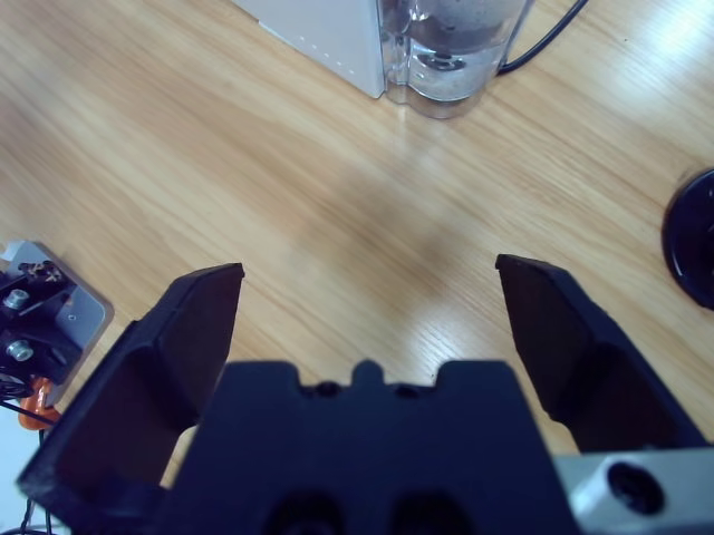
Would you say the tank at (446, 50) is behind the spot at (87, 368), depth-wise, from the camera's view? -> no
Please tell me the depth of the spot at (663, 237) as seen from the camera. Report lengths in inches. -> about 9.5 in
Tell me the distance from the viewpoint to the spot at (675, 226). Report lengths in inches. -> about 9.2 in
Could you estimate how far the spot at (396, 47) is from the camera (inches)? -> about 8.1 in
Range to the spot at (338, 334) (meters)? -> about 0.264 m
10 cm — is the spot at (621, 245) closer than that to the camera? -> no
